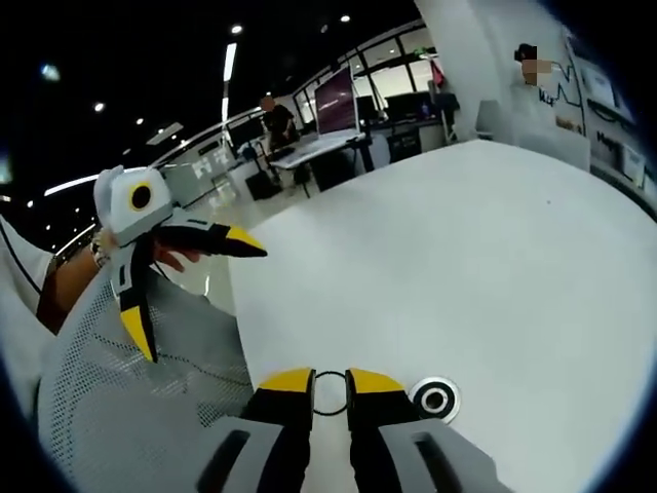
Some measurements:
Q1. Determine whether point 504,275 is positioned at a distance of less than 300 millimetres from the camera.
A1. Yes.

Q2. Work out which of point 419,145 and point 473,320 is closer to the camera.
A2. Point 473,320.

Q3. Distance of point 235,136 from the lens? Write numbers in words.
A3. Two thousand six hundred fifty-five millimetres.

Q4. Report the point-to-point distance between point 419,145 and point 407,151. Write numbers in words.
A4. One hundred seventy-one millimetres.

Q5. How far off is point 421,277 from whoever took this picture? Write numbers in words.
A5. Two hundred thirty-six millimetres.

Q6. How far does the camera sit from point 437,340? Write numbers in words.
A6. One hundred seventy-two millimetres.

Q7. Depth to point 407,151, please. Write numbers in words.
A7. One thousand eight hundred twenty-nine millimetres.

Q8. how far is it point 473,320 to point 504,275
Write numbers in words.
A8. Seventy-nine millimetres.

